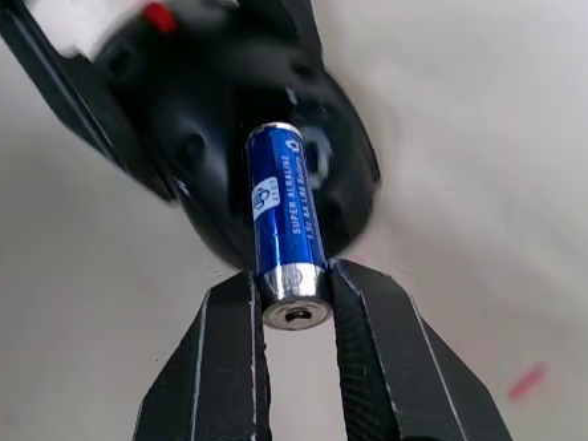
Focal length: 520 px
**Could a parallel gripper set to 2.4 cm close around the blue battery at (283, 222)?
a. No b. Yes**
b

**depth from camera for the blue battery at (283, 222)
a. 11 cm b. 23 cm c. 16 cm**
a

